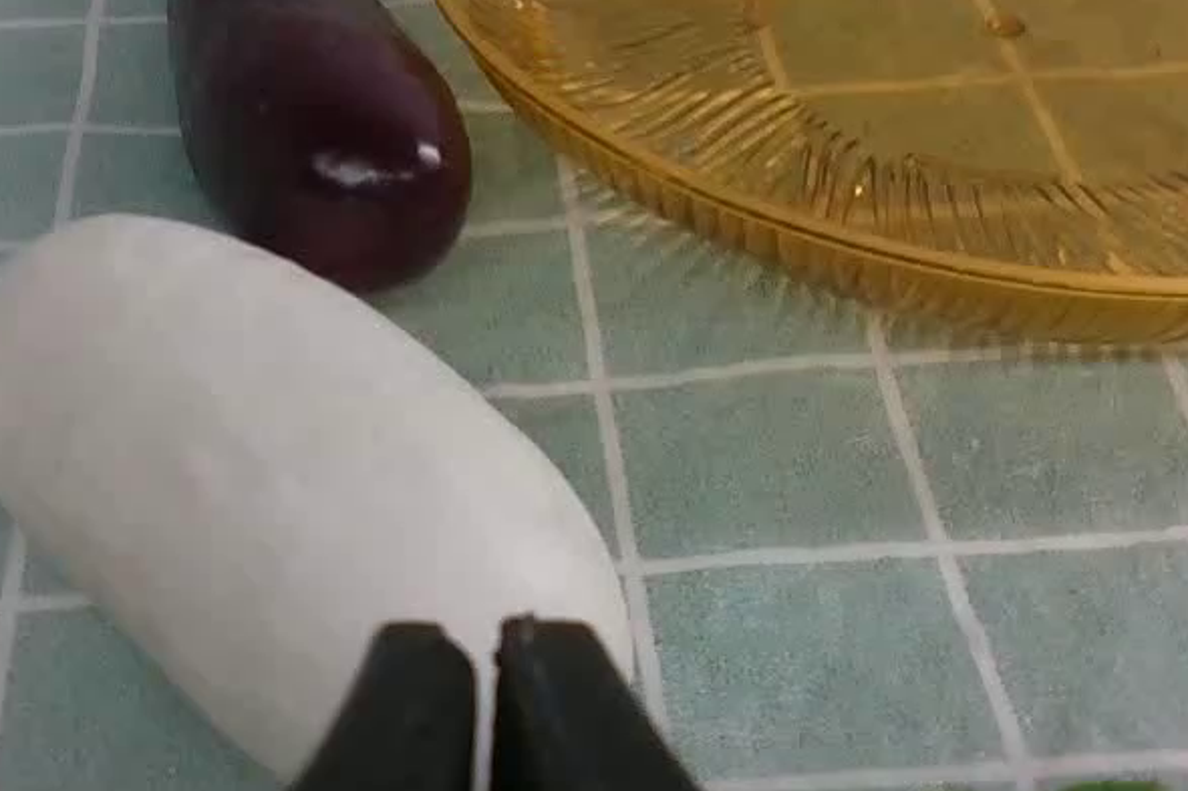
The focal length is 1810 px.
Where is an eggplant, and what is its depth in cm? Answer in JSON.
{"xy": [307, 81], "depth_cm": 30.4}
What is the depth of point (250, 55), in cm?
31.2
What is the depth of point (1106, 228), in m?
0.333
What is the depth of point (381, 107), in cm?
30.1
